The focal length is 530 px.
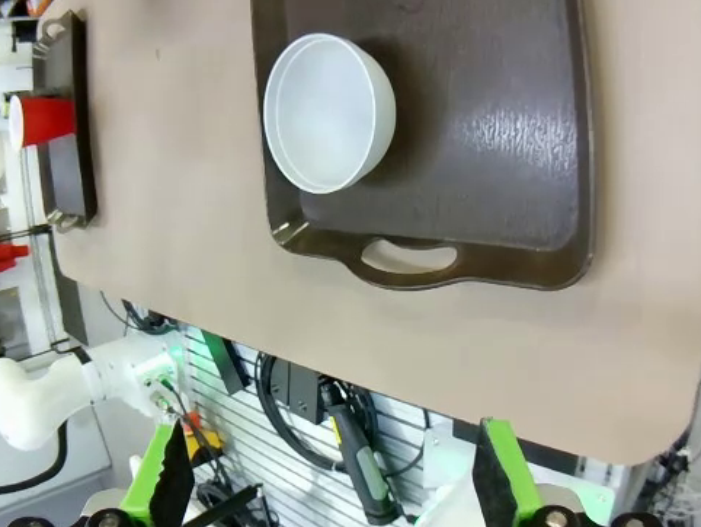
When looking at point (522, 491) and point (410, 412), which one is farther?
point (410, 412)

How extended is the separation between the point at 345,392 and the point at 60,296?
4.05 metres

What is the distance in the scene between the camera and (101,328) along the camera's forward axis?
3.55 meters

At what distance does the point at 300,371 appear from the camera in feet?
2.44

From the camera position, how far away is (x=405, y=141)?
0.38m

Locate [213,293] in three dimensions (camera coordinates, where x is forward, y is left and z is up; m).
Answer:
(0.613, 0.163, -0.035)

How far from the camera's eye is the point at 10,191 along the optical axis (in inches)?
137.94

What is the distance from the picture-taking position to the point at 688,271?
0.26m

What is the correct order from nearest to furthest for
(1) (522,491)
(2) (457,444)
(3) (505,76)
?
(1) (522,491)
(3) (505,76)
(2) (457,444)

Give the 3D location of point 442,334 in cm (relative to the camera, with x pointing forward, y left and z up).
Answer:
(39.8, -7.1, -5.4)

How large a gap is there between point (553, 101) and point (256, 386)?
0.67 m

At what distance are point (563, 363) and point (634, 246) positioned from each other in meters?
0.09

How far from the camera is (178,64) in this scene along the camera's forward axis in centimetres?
56.9

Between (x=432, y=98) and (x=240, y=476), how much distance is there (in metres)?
0.87

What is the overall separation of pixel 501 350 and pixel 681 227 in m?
0.16

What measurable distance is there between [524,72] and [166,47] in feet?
1.48

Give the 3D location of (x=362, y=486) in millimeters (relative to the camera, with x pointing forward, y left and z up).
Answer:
(654, -18, -294)

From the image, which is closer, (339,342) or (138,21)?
(339,342)

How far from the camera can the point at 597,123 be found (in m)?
0.28

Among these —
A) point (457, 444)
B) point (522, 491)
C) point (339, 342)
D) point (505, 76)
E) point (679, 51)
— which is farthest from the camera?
point (457, 444)

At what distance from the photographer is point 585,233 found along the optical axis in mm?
287

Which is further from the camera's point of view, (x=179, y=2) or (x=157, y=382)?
(x=157, y=382)

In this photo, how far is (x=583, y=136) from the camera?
283 millimetres
